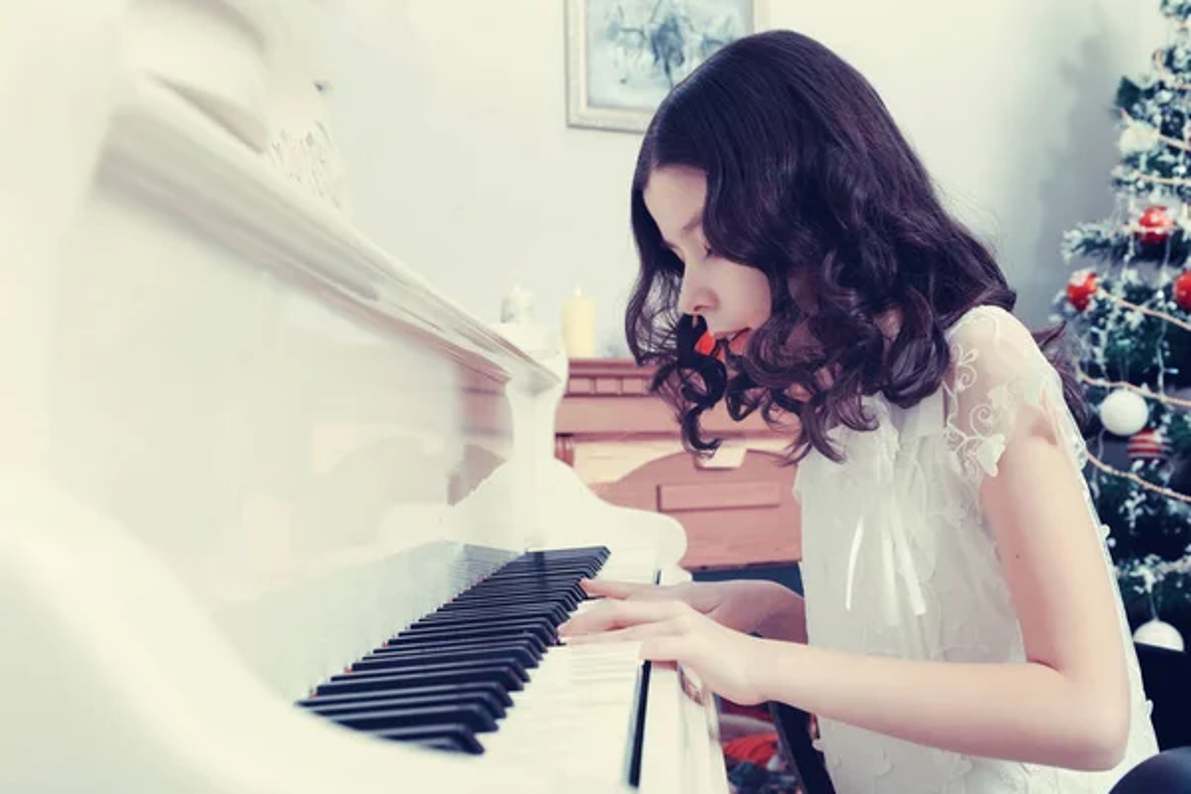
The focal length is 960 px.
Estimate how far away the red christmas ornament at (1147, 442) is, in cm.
241.0
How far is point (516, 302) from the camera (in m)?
1.942
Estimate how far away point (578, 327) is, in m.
2.260
